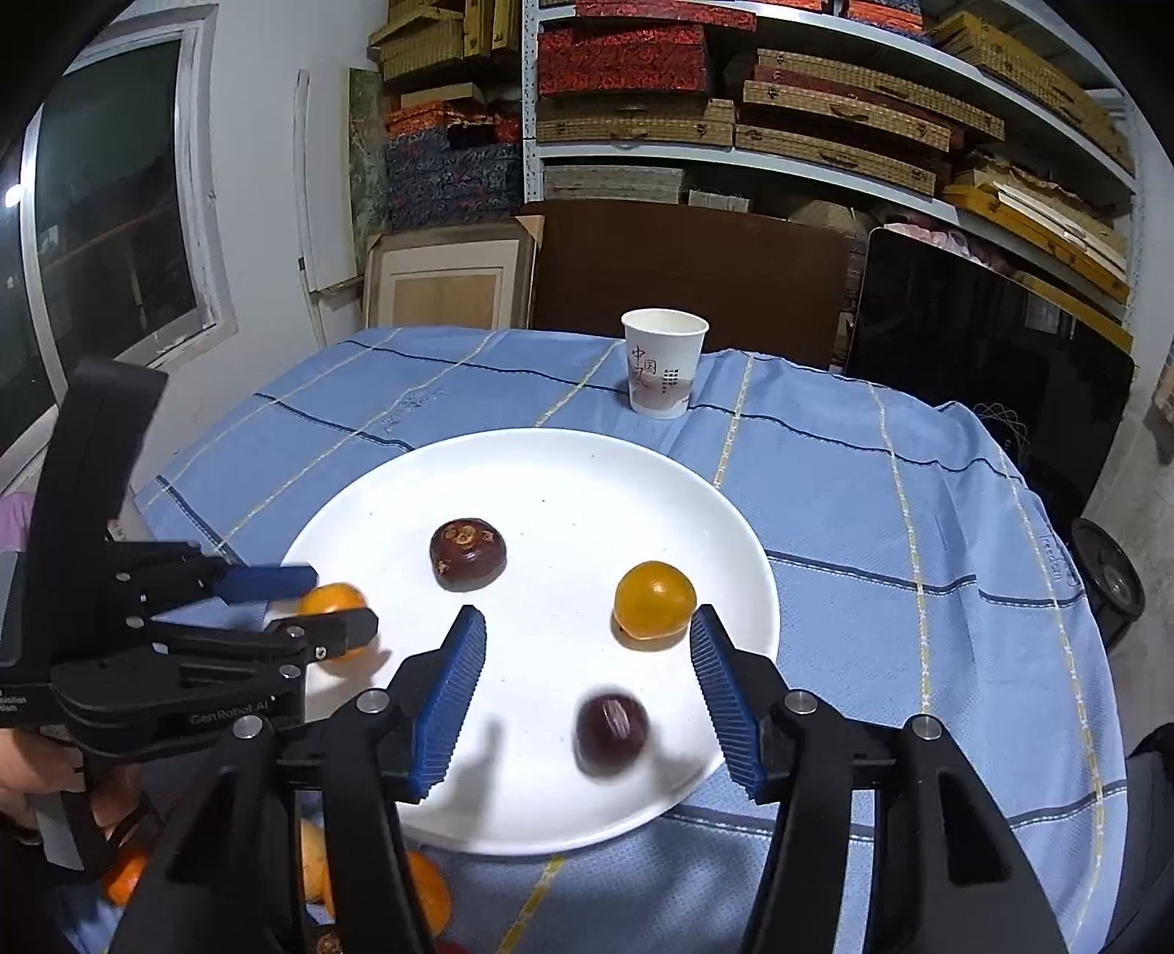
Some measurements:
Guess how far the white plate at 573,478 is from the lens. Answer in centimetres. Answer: 29.7
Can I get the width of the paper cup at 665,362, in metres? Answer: 0.060
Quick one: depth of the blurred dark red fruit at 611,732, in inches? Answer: 6.0
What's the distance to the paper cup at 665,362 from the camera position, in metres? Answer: 0.352
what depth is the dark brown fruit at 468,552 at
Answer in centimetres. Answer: 22.9
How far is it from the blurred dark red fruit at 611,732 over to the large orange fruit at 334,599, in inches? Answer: 5.2
